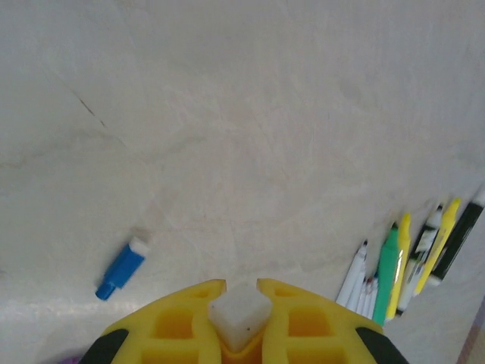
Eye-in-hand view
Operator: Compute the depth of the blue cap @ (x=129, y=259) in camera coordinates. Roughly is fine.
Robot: 18 cm
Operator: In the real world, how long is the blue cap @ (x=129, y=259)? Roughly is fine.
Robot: 4 cm
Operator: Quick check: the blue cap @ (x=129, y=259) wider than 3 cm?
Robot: no
